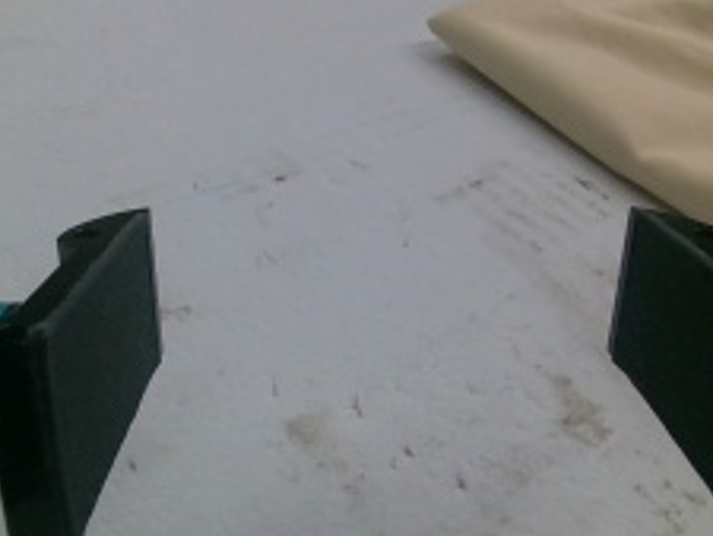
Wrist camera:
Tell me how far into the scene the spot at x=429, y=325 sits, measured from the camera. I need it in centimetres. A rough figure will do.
20 cm
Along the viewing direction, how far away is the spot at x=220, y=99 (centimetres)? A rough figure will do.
27 cm
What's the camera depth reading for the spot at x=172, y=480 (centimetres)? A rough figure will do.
15 cm
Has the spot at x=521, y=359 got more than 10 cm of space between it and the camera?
yes
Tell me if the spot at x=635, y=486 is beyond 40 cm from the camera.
no
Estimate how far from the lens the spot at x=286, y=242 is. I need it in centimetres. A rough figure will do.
21 cm
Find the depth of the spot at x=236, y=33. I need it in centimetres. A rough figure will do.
31 cm
